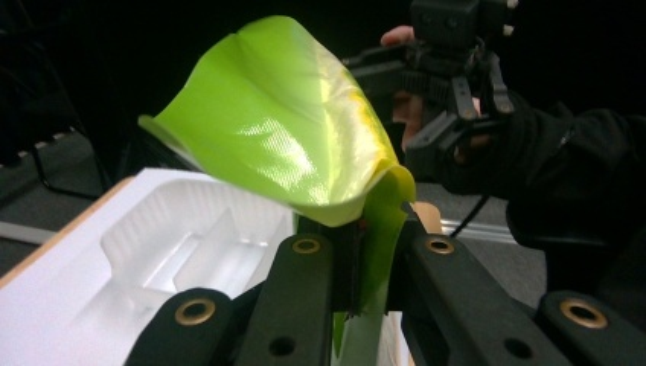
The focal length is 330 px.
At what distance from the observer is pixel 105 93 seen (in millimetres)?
1318

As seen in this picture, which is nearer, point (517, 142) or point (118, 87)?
point (517, 142)

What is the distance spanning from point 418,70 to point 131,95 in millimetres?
1404

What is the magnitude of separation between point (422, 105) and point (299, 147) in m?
0.207

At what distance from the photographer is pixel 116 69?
4.176 ft

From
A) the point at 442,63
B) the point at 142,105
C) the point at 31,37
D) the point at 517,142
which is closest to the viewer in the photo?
the point at 442,63

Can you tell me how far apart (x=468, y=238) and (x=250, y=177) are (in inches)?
55.07

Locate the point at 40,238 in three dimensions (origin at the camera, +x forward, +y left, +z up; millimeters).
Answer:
(1420, 1225, -239)

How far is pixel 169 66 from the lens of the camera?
1.226m

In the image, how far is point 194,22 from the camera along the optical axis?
1.109 metres

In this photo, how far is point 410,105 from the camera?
27.9 centimetres

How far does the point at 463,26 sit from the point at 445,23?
0.014 meters

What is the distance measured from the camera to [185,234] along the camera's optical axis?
473 millimetres

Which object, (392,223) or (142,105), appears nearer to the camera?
(392,223)

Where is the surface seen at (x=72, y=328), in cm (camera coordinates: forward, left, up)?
(36.1, 27.6, -16.0)

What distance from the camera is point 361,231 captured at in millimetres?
84

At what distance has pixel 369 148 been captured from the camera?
0.080m
